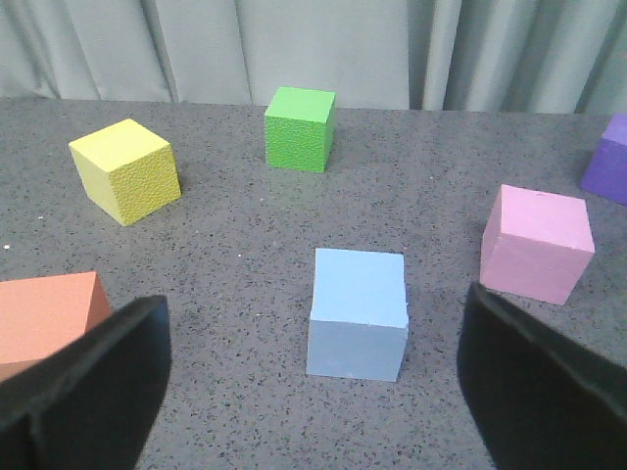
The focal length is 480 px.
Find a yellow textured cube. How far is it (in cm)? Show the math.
Pixel: (124, 164)
Edges: (111, 126), (147, 214)
Span in the image = sqrt((147 - 111)^2 + (214 - 126)^2) = 95 px
Real span ≈ 8.4 cm
Distance = focal length * real span / span in the image = 480 * 8.4 / 95 = 42.4 cm
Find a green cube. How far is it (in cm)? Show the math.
Pixel: (299, 115)
Edges: (294, 168), (303, 89)
Span in the image = sqrt((303 - 294)^2 + (168 - 89)^2) = 80 px
Real span ≈ 8.1 cm
Distance = focal length * real span / span in the image = 480 * 8.1 / 80 = 48.6 cm
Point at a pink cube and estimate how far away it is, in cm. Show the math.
Pixel: (536, 245)
Edges: (484, 233), (590, 256)
Span in the image = sqrt((590 - 484)^2 + (256 - 233)^2) = 108 px
Real span ≈ 7.9 cm
Distance = focal length * real span / span in the image = 480 * 7.9 / 108 = 35.1 cm
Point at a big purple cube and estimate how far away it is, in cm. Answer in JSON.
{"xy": [603, 180], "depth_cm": 46.3}
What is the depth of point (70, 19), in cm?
54.2
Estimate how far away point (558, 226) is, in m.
0.350
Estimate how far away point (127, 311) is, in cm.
9.1
